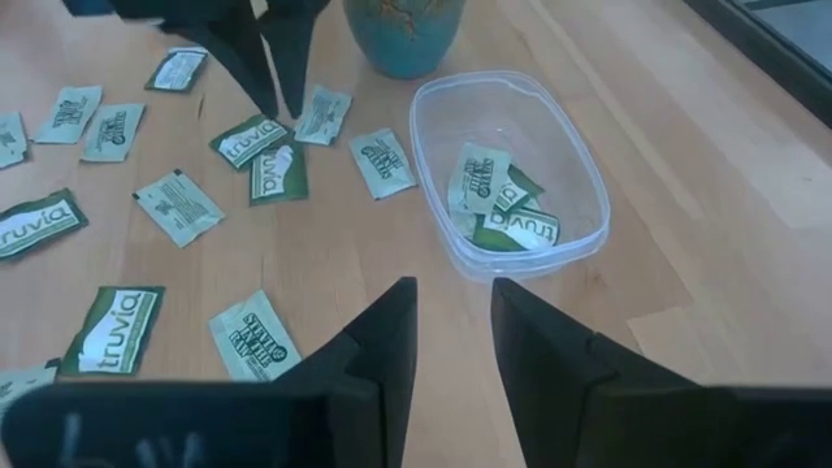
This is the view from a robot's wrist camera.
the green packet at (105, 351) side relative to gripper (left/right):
left
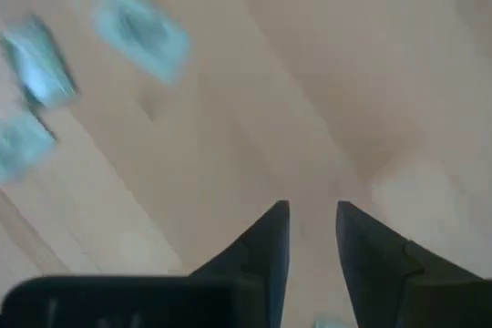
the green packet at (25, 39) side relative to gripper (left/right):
left
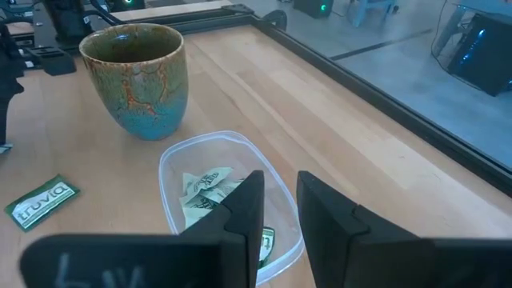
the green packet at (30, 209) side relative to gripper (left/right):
left
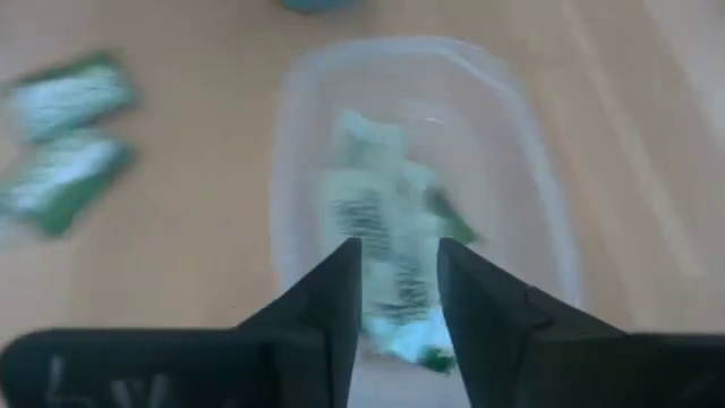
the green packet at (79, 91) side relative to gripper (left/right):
left
